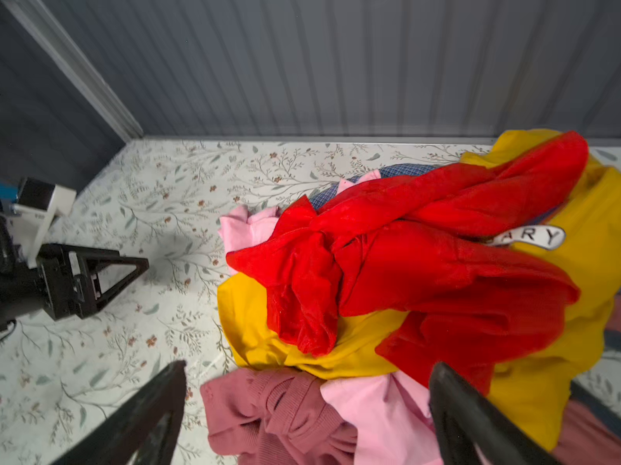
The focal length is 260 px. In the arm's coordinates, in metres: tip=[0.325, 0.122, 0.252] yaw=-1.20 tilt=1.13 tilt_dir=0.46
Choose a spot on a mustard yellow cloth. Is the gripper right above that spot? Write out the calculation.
Mustard yellow cloth: at (605, 218)
Going straight down, the gripper lands at: (342, 413)
Offset right in the image ≈ 0.228 m
Offset up in the image ≈ 0.113 m
Image right, in the arm's axes = (cos(yaw), sin(yaw)) = (cos(-1.20), sin(-1.20)) = (0.362, -0.932)
Image up, in the arm's axes = (-sin(yaw), cos(yaw)) = (0.932, 0.362)
Move = offset right × image right + offset up × image up = 0.228 × (0.362, -0.932) + 0.113 × (0.932, 0.362) = (0.188, -0.172) m
Target = tip + move = (0.325, 0.122) + (0.188, -0.172) = (0.513, -0.050) m
Length of the move = √(0.188² + (-0.172)²) = 0.255 m
Lined up (within 0.02 m)? 0.255 ≥ 0.02, so no
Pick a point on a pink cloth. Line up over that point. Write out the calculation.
Pink cloth: at (245, 231)
Going straight down, the gripper lands at: (342, 413)
Offset right in the image ≈ -0.136 m
Offset up in the image ≈ 0.229 m
Image right, in the arm's axes = (cos(yaw), sin(yaw)) = (cos(-1.20), sin(-1.20)) = (0.362, -0.932)
Image up, in the arm's axes = (-sin(yaw), cos(yaw)) = (0.932, 0.362)
Move = offset right × image right + offset up × image up = -0.136 × (0.362, -0.932) + 0.229 × (0.932, 0.362) = (0.164, 0.210) m
Target = tip + move = (0.325, 0.122) + (0.164, 0.210) = (0.489, 0.332) m
Length of the move = √(0.164² + 0.210²) = 0.266 m
Already lined up (within 0.02 m)? 0.266 ≥ 0.02, so no
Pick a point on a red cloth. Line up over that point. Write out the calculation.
Red cloth: at (374, 254)
Going straight down, the gripper lands at: (342, 413)
Offset right in the image ≈ 0.044 m
Offset up in the image ≈ 0.113 m
Image right, in the arm's axes = (cos(yaw), sin(yaw)) = (cos(-1.20), sin(-1.20)) = (0.362, -0.932)
Image up, in the arm's axes = (-sin(yaw), cos(yaw)) = (0.932, 0.362)
Move = offset right × image right + offset up × image up = 0.044 × (0.362, -0.932) + 0.113 × (0.932, 0.362) = (0.121, 0.000) m
Target = tip + move = (0.325, 0.122) + (0.121, 0.000) = (0.446, 0.122) m
Length of the move = √(0.121² + 0.000²) = 0.121 m
Already lined up (within 0.02 m)? 0.121 ≥ 0.02, so no
